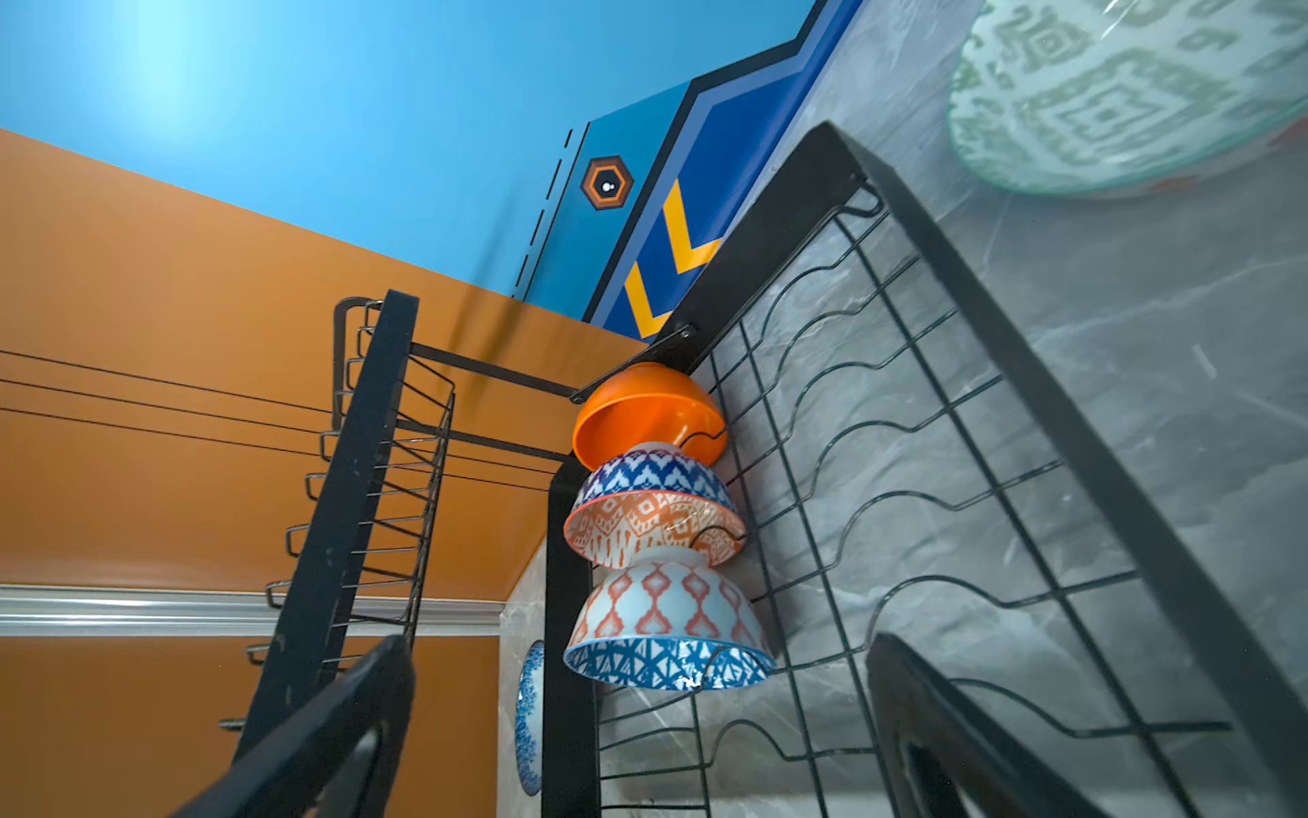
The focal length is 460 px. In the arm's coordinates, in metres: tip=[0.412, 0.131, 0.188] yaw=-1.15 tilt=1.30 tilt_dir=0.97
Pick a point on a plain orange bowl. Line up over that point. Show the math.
Plain orange bowl: at (610, 424)
Going straight down, the gripper lands at: (1049, 657)
Gap right in the picture ≈ -0.198 m
Gap up in the picture ≈ 0.152 m
Picture right, in the arm's axes = (cos(yaw), sin(yaw)) = (cos(-1.15), sin(-1.15)) = (0.408, -0.913)
Picture up, in the arm's axes = (-sin(yaw), cos(yaw)) = (0.913, 0.408)
Move = gap right × picture right + gap up × picture up = -0.198 × (0.408, -0.913) + 0.152 × (0.913, 0.408) = (0.058, 0.243) m
Target = tip + move = (0.412, 0.131) + (0.058, 0.243) = (0.470, 0.374) m
Distance to move = √(0.058² + 0.243²) = 0.250 m
Lined up to begin with (within 0.02 m)? 0.250 ≥ 0.02, so no
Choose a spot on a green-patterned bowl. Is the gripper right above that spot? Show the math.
Green-patterned bowl: at (1106, 97)
Going straight down, the gripper lands at: (1049, 657)
Gap right in the picture ≈ 0.091 m
Gap up in the picture ≈ 0.179 m
Picture right, in the arm's axes = (cos(yaw), sin(yaw)) = (cos(-1.15), sin(-1.15)) = (0.408, -0.913)
Picture up, in the arm's axes = (-sin(yaw), cos(yaw)) = (0.913, 0.408)
Move = gap right × picture right + gap up × picture up = 0.091 × (0.408, -0.913) + 0.179 × (0.913, 0.408) = (0.201, -0.010) m
Target = tip + move = (0.412, 0.131) + (0.201, -0.010) = (0.613, 0.121) m
Distance to move = √(0.201² + (-0.010)²) = 0.201 m
Lined up (within 0.02 m)? 0.201 ≥ 0.02, so no
